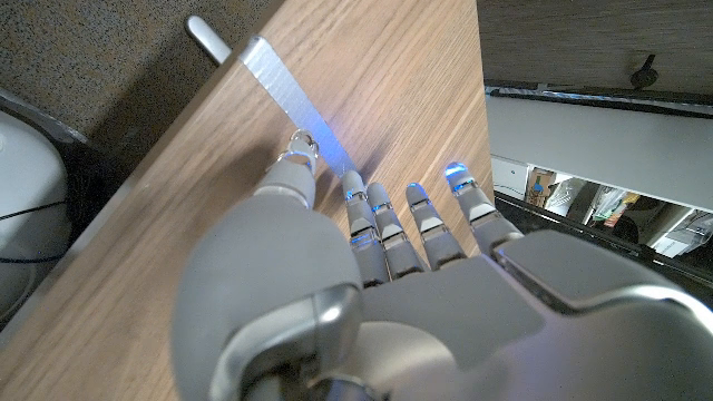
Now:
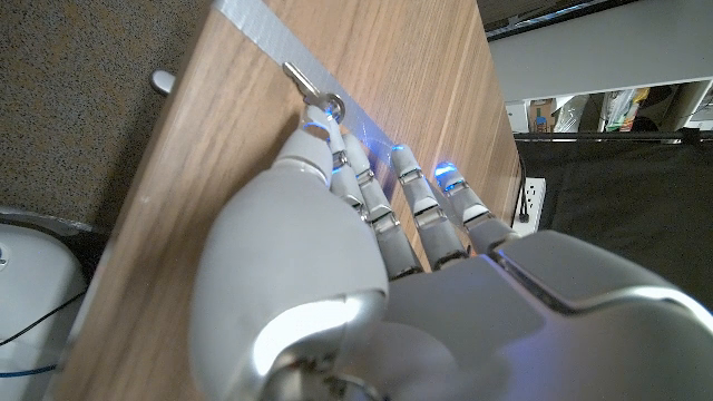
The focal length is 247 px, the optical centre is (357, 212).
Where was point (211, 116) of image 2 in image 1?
[214, 136]
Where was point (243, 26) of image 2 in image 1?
[259, 75]
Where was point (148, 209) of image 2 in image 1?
[146, 193]
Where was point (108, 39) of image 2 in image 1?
out of view
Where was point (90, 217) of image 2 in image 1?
[88, 130]
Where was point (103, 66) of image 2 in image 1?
out of view
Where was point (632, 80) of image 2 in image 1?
[627, 183]
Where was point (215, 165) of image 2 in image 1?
[207, 171]
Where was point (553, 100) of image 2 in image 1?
[553, 174]
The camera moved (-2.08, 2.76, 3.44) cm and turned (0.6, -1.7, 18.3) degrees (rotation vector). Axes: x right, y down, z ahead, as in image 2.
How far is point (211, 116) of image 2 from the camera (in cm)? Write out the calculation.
In image 1: (214, 136)
Lens distortion: small, but non-square pixels can throw off triangulation
Depth ≈ 10.9 cm
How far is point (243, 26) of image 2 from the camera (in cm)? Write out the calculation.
In image 1: (259, 75)
Lens distortion: small, but non-square pixels can throw off triangulation
Depth ≈ 11.4 cm
